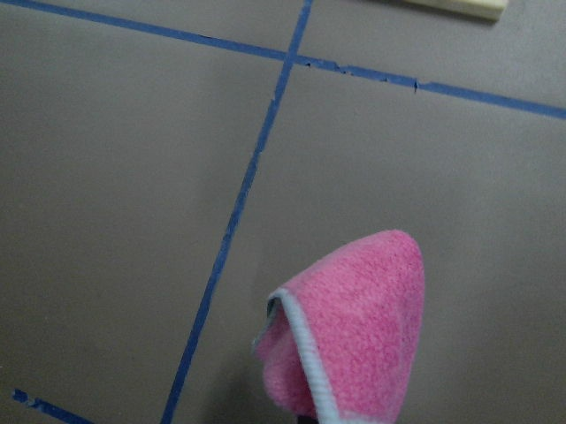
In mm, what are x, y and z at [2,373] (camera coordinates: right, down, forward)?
(-281, 162, 405)

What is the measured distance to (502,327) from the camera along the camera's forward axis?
0.337m

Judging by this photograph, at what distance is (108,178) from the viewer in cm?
42.2

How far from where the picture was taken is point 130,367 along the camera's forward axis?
15.08 inches

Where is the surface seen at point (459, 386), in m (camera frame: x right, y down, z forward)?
(0.144, 0.144, 0.334)

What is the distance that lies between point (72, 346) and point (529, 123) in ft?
1.554

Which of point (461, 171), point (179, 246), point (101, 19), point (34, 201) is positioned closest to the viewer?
point (461, 171)

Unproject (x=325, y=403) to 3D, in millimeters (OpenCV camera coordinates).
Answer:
(17, 78, 165)

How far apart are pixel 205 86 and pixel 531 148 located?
31.3 cm

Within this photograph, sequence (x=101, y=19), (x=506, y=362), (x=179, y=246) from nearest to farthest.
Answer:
(x=506, y=362), (x=179, y=246), (x=101, y=19)

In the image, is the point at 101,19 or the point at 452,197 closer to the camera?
the point at 452,197

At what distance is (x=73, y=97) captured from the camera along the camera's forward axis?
447 mm

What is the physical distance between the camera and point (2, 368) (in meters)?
0.406

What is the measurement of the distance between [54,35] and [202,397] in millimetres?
427

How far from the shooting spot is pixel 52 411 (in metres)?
0.388

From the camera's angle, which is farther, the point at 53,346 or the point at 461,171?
the point at 53,346

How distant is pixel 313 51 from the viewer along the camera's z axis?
409mm

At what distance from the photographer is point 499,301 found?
34.1 centimetres

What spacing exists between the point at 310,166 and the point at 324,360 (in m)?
0.241

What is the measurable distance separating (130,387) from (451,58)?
16.92 inches

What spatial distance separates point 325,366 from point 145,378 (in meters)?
0.270

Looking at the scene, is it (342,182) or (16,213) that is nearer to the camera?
(342,182)

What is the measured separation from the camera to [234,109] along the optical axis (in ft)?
1.350
